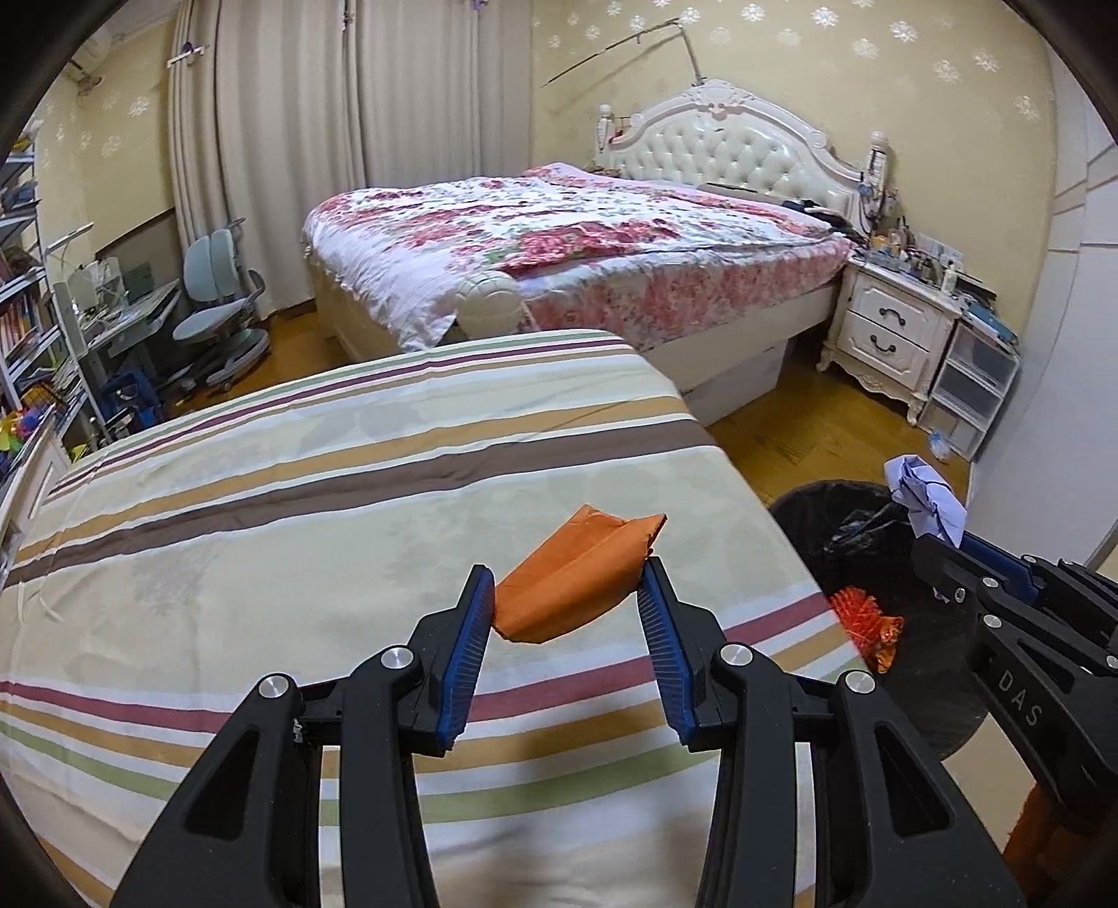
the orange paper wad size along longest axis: 2.0 in.
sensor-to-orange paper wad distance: 4.4 in.
